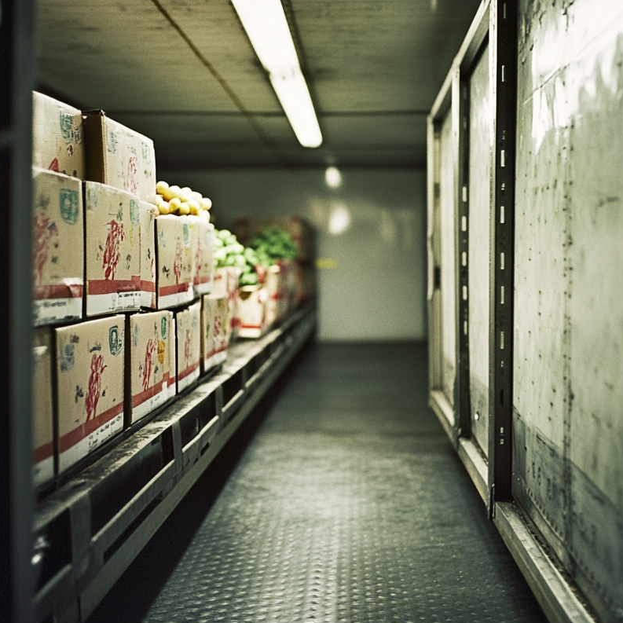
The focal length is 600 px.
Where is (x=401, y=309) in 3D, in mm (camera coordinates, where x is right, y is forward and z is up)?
(1519, 9973, 43)

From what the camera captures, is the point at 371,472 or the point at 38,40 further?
the point at 38,40

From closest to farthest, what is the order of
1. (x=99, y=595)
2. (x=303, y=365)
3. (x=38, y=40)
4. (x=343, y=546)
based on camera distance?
(x=99, y=595) → (x=343, y=546) → (x=38, y=40) → (x=303, y=365)

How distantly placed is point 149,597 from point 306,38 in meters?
3.77

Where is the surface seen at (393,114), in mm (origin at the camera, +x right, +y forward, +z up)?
(908, 6538, 2190)

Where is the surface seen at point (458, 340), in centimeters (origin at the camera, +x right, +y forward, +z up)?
(81, 325, -16)

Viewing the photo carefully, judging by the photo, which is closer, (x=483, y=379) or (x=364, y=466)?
(x=483, y=379)

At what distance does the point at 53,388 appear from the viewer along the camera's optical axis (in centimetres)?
156

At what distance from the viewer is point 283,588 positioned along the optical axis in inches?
91.0

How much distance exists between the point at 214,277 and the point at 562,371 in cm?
243

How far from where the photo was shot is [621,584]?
1.39 m

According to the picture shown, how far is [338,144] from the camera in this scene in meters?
8.21

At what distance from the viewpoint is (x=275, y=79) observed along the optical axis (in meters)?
4.85

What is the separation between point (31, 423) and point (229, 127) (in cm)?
667

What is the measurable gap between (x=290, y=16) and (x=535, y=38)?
2389mm

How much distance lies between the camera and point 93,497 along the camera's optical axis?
1.63 metres

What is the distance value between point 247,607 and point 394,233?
824 cm

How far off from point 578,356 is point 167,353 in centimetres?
159

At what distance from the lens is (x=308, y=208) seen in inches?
394

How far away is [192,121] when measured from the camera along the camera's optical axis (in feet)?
23.2

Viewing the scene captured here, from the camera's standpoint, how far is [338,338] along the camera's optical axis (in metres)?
10.1

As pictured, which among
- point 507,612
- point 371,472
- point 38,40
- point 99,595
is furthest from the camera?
point 38,40

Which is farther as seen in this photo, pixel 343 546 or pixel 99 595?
pixel 343 546
